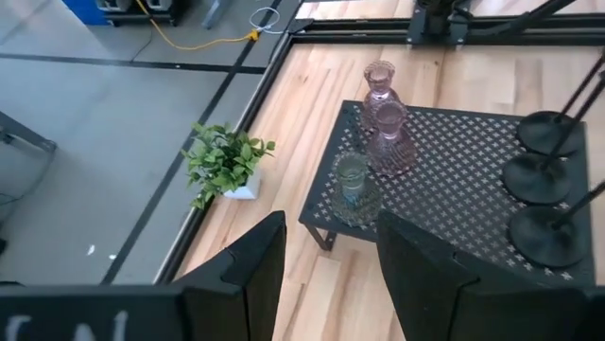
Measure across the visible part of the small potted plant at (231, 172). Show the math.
True size ≈ 14.2 cm
Edge pixels: (184, 156), (259, 182)
Apparent size = sqrt((259 - 184)^2 + (182 - 156)^2) = 79 px
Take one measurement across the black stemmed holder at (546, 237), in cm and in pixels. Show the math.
True size ≈ 5.5 cm
Edge pixels: (557, 210), (575, 263)
Apparent size = sqrt((575 - 557)^2 + (263 - 210)^2) = 56 px
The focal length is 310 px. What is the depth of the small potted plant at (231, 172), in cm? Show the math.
Distance = focal length * true size / apparent size = 310 * 14.2 / 79 = 55.7 cm
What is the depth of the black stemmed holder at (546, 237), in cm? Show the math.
Distance = focal length * true size / apparent size = 310 * 5.5 / 56 = 30.4 cm
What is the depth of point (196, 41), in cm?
257.3
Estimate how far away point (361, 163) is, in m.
0.333
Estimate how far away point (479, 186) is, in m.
0.377
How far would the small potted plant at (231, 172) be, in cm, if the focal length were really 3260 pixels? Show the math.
Distance = focal length * true size / apparent size = 3260 * 14.2 / 79 = 586.0 cm
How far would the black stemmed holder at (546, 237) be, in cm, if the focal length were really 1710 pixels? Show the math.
Distance = focal length * true size / apparent size = 1710 * 5.5 / 56 = 167.9 cm
